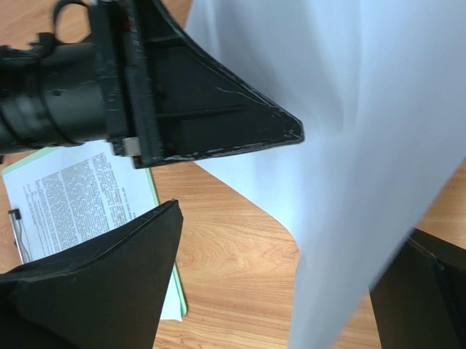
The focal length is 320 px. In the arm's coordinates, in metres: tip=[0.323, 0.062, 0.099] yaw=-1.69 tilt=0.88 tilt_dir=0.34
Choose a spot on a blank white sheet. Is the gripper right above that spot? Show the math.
Blank white sheet: pixel (371, 129)
Going straight down, the gripper lands at: (325, 184)
Offset right in the picture ≈ 0.031 m
Offset up in the picture ≈ 0.037 m
Picture right, in the arm's axes = (cos(yaw), sin(yaw)) = (cos(-1.69), sin(-1.69)) = (-0.119, -0.993)
Picture up, in the arm's axes = (-sin(yaw), cos(yaw)) = (0.993, -0.119)
Move = offset right × picture right + offset up × picture up = 0.031 × (-0.119, -0.993) + 0.037 × (0.993, -0.119) = (0.033, -0.035) m
New position = tip + move = (0.323, 0.062) + (0.033, -0.035) = (0.356, 0.027) m
Distance to move = √(0.033² + (-0.035)²) = 0.048 m
Lined up (within 0.02 m)? 0.048 ≥ 0.02, so no
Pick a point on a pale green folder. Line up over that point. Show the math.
Pale green folder: pixel (179, 293)
Going straight down, the gripper lands at: (325, 184)
Offset right in the picture ≈ -0.148 m
Offset up in the picture ≈ -0.120 m
Picture right, in the arm's axes = (cos(yaw), sin(yaw)) = (cos(-1.69), sin(-1.69)) = (-0.119, -0.993)
Picture up, in the arm's axes = (-sin(yaw), cos(yaw)) = (0.993, -0.119)
Move = offset right × picture right + offset up × picture up = -0.148 × (-0.119, -0.993) + (-0.120) × (0.993, -0.119) = (-0.102, 0.161) m
New position = tip + move = (0.323, 0.062) + (-0.102, 0.161) = (0.221, 0.223) m
Distance to move = √((-0.102)² + 0.161²) = 0.191 m
Lined up before moving (within 0.02 m)? 0.191 ≥ 0.02, so no
